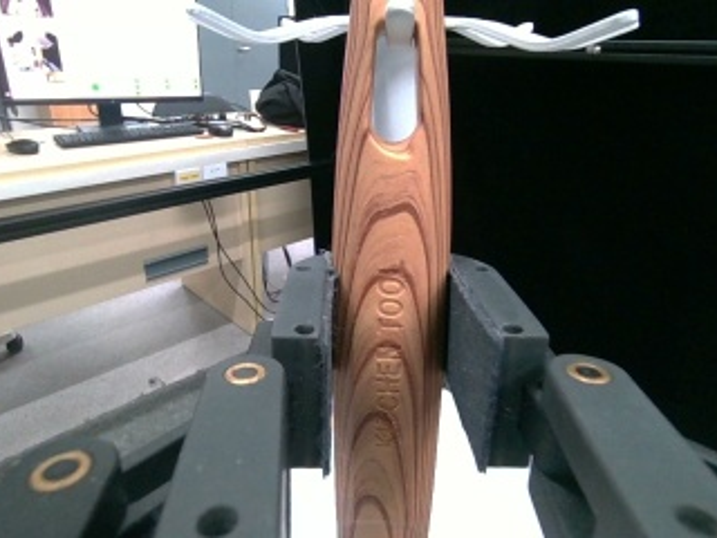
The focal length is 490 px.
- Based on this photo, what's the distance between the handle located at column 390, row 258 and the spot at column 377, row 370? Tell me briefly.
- About 0.024 m.
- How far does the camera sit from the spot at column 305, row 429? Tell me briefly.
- Estimated at 0.080 m.
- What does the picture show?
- A dark robotic gripper holds a wood-patterned kitchen tool handle upright, with a computer desk in the background.
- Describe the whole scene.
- In the foreground, a dark gripper with padded jaws clasps a brown wood-grain handle that hangs on a white hook. Behind it on the left is a desk with a monitor, keyboard and mouse, with cables hanging below. The right side of the background is mostly black.
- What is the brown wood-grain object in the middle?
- It is the handle of a kitchen tool.
